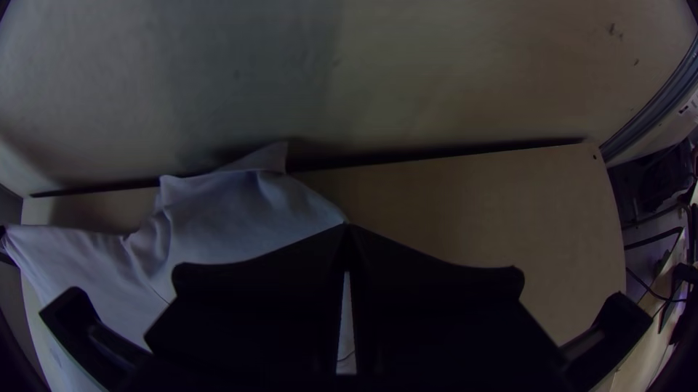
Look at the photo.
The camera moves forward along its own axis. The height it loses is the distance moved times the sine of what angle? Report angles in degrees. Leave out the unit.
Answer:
74
